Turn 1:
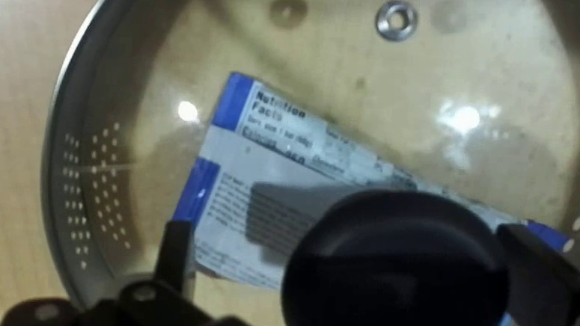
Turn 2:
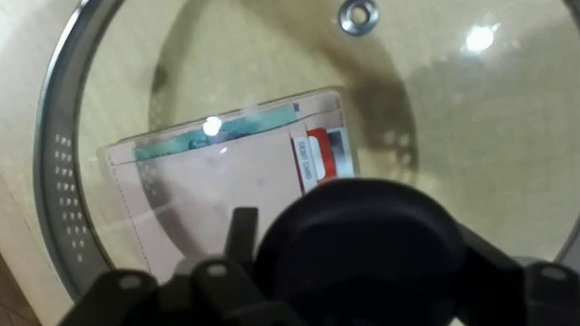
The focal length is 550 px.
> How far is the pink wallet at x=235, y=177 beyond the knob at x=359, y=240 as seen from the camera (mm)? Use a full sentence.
Relative to the camera, the pink wallet at x=235, y=177 is deeper than the knob at x=359, y=240 by 123 mm.
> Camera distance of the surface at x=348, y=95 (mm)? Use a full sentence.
The distance between the lens and the surface at x=348, y=95 is 264 mm.
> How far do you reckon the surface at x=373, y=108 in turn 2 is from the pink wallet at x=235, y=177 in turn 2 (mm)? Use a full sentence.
Measured point to point, the surface at x=373, y=108 in turn 2 and the pink wallet at x=235, y=177 in turn 2 are 74 mm apart.
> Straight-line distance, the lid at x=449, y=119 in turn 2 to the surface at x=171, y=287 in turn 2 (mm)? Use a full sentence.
Measured in 3D, the distance from the lid at x=449, y=119 in turn 2 to the surface at x=171, y=287 in turn 2 is 192 mm.
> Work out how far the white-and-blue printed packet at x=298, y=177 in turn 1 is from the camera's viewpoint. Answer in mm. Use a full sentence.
Seen from the camera, the white-and-blue printed packet at x=298, y=177 in turn 1 lies at a depth of 189 mm.
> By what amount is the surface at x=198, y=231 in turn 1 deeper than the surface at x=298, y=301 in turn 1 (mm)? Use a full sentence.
Taking the surface at x=298, y=301 in turn 1 as the reference, the surface at x=198, y=231 in turn 1 is farther away by 40 mm.
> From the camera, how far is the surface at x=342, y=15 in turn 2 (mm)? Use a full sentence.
The z-distance from the camera to the surface at x=342, y=15 in turn 2 is 252 mm.
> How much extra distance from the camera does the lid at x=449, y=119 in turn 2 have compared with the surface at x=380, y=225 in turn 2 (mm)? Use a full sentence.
Along the viewing axis, the lid at x=449, y=119 in turn 2 lies beyond the surface at x=380, y=225 in turn 2 by 140 mm.
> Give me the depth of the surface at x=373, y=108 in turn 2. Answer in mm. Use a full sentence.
Seen from the camera, the surface at x=373, y=108 in turn 2 lies at a depth of 268 mm.
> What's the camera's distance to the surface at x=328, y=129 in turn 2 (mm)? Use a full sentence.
The surface at x=328, y=129 in turn 2 sits 257 mm from the camera.
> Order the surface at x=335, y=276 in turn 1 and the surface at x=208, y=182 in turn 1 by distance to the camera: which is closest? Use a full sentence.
Of the surface at x=335, y=276 in turn 1 and the surface at x=208, y=182 in turn 1, the lower depth value goes to the surface at x=335, y=276 in turn 1.
